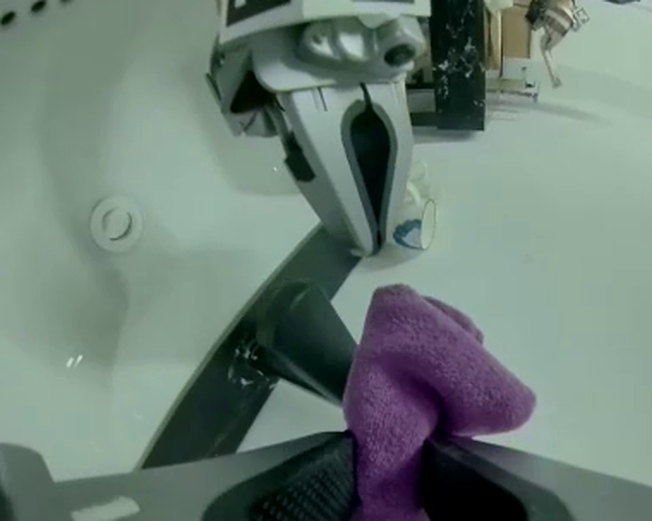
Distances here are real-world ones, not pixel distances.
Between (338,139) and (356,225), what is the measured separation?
0.159 ft

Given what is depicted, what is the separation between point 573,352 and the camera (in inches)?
7.51

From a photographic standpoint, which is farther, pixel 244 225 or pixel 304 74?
pixel 244 225

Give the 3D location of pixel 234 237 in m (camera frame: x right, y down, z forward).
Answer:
(-0.110, -0.029, 0.317)

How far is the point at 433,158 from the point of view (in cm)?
60.3

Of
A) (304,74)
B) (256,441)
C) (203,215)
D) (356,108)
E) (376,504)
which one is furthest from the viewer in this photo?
(203,215)

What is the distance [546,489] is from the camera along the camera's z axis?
0.106 ft

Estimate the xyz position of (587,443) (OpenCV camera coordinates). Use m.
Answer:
(0.236, 0.168, 0.124)

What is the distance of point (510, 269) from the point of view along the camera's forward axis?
0.991 ft

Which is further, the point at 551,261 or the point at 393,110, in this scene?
the point at 551,261

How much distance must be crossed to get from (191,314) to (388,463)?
23.9 cm

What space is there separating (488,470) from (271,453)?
0.069 metres

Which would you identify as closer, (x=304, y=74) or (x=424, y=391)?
(x=424, y=391)

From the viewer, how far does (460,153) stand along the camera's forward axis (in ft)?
1.943

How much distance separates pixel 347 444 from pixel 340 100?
168 mm

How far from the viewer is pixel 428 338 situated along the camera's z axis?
9.2 centimetres

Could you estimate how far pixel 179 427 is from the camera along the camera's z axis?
0.649 feet

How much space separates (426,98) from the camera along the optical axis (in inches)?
28.47

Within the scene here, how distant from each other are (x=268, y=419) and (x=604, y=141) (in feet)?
3.798

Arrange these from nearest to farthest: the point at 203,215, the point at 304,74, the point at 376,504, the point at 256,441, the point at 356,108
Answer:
the point at 376,504 → the point at 304,74 → the point at 356,108 → the point at 256,441 → the point at 203,215

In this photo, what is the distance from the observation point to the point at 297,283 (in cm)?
13.7

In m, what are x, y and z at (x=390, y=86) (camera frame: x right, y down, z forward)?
(0.036, -0.116, 0.155)

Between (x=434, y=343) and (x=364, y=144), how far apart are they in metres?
0.135
